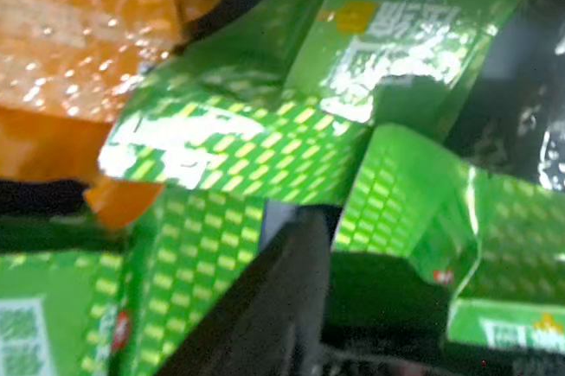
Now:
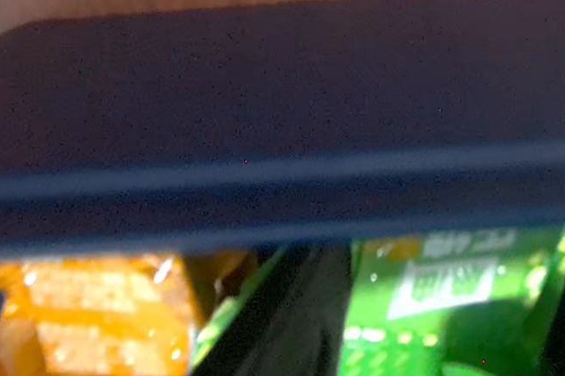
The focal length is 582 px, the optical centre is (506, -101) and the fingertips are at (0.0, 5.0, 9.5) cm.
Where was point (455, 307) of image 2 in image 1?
[384, 83]
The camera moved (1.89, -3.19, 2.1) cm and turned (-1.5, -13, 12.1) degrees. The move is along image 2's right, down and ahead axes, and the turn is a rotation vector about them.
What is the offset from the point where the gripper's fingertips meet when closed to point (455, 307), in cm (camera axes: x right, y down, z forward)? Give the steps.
In image 1: (384, 83)
Lens distortion: small
With the camera's turn undone = (384, 83) rotated by (1.5, 13, -12.1) degrees = (556, 71)
Disparity in y = 71 − 307 = -236 px
Pixels from centre = 71 − (-101) = 172 px
Depth = (focal length × move down − pixels from centre × move ahead) / disparity = (582 × (-3.19) − 172 × 2.1) / (-236) = (-1856.58 − 361.2) / (-236) = -2217.78 / (-236) = 9.4 cm
Right of the camera ≈ -0.8 cm
Down from the camera ≈ 6.2 cm
Offset = (right, down, depth) − fingertips = (-0.8, 6.2, 9.4) − (0.0, 5.0, 9.5) = (-0.8, 1.2, -0.1) cm
Would the fingertips close on that exact spot? yes
